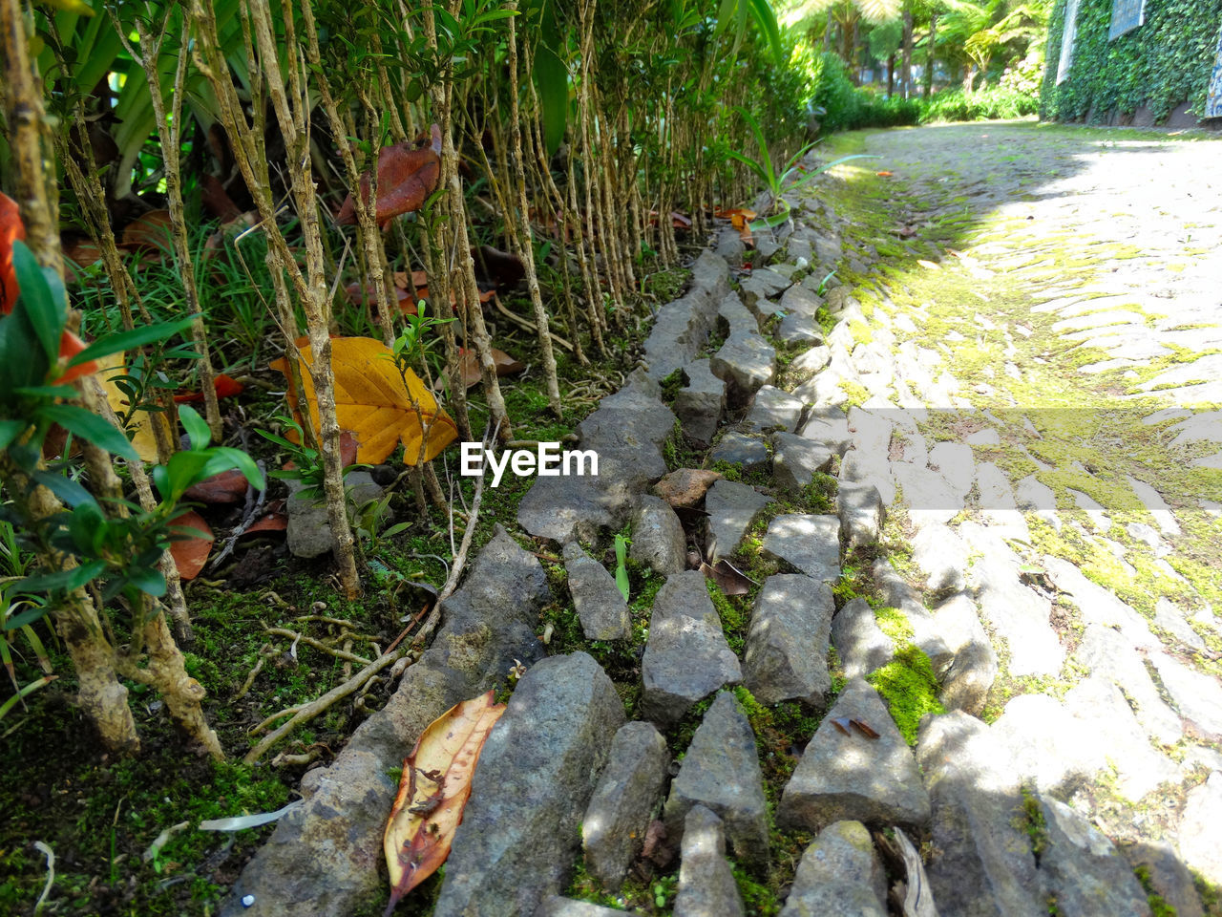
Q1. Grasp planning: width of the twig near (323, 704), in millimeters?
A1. About 7 millimeters

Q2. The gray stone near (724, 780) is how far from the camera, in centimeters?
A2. About 46.5 centimeters

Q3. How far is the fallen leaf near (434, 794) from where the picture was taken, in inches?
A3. About 18.0 inches

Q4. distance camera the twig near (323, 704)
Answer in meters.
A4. About 0.497 meters

